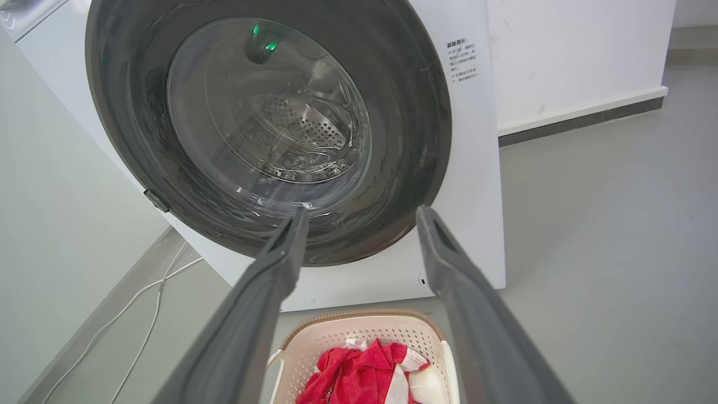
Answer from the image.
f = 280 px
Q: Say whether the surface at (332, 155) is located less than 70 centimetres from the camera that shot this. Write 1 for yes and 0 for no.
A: 1
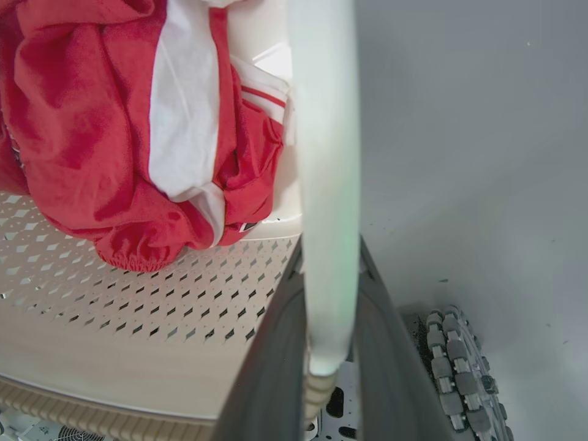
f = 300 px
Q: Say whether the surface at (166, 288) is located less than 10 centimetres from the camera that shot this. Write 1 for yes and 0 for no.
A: 0
